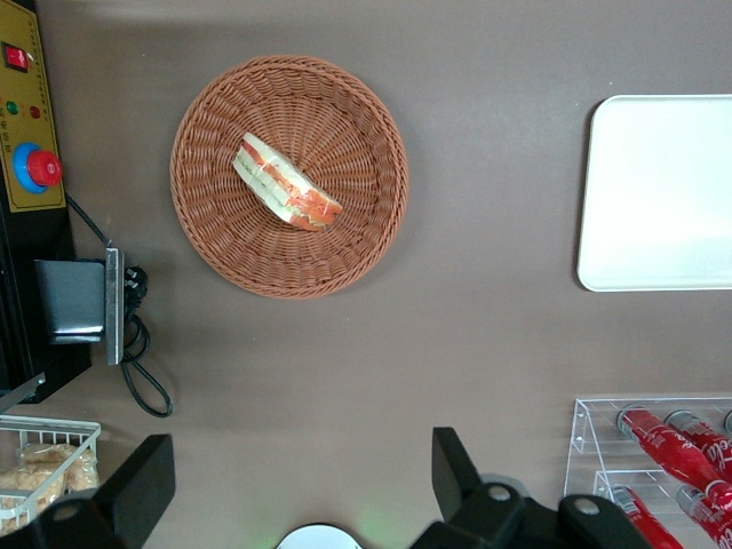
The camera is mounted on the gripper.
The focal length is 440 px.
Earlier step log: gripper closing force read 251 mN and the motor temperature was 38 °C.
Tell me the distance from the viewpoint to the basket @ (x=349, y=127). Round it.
Estimated at 57cm.
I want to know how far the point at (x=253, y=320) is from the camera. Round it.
64cm from the camera.
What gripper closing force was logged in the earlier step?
251 mN
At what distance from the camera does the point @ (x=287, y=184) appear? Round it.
Somewhere near 49cm.
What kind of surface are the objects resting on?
They are resting on a plain, smooth grey surface.
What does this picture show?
It shows a top-down view of a grey surface with a woven basket holding a wrapped food item, a white tray, a clear container of red bottles, a white basket of packaged items, and a black and yellow machine with a red button.
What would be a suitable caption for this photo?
A wrapped food item sits in a round woven basket, with a white tray and red bottles nearby.
